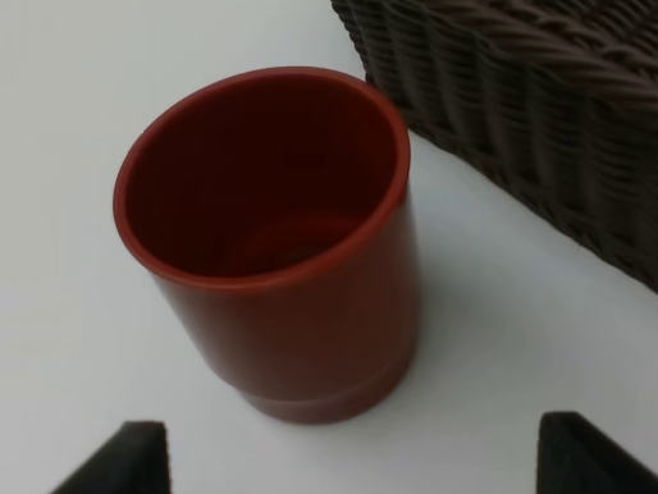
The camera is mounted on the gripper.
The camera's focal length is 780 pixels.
Ranking pixel (506, 474) and pixel (5, 47) by depth, the farther comes out as pixel (5, 47).
Going straight from pixel (5, 47) to pixel (597, 223) covers 0.319 m.
The real-world distance between pixel (506, 474) and pixel (389, 463) is approximately 0.036 m.
The vector from pixel (332, 440) to pixel (286, 485) has a length of 0.020 m.
From the viewpoint of this photo, pixel (332, 440) is 0.255 m away.
